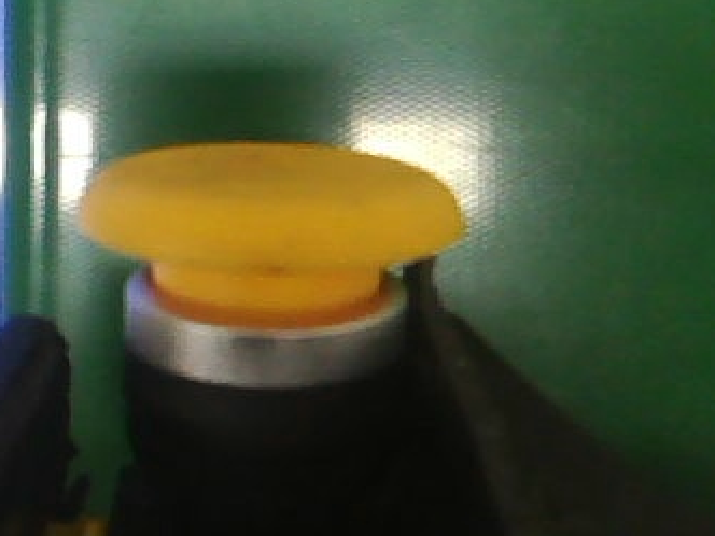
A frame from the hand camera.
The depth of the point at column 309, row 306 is 114 millimetres.
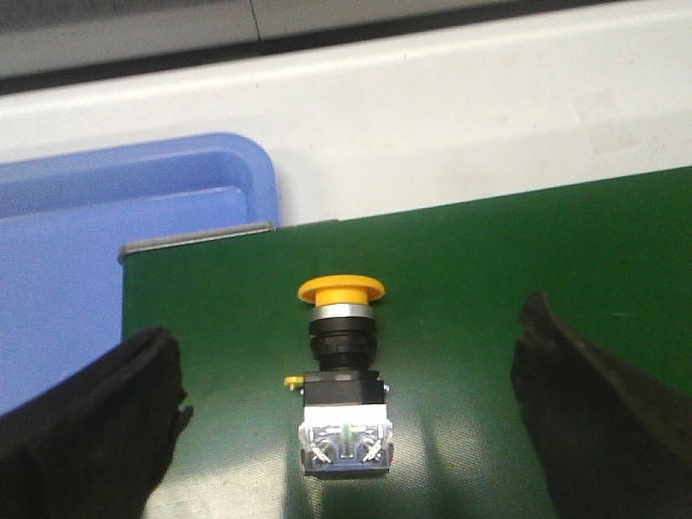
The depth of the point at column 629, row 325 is 239 millimetres.
